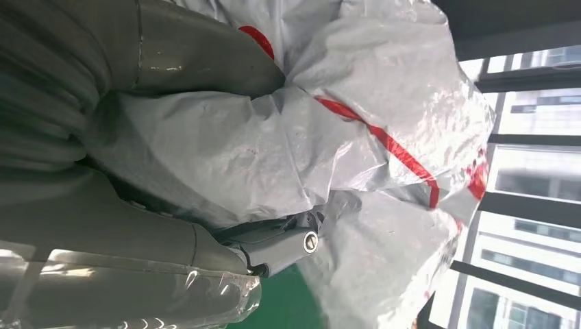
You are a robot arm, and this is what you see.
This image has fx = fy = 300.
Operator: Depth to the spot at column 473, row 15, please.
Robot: about 33.7 centimeters
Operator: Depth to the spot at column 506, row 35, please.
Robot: about 30.8 centimeters
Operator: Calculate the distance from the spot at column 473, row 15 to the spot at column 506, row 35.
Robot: about 5.0 centimeters
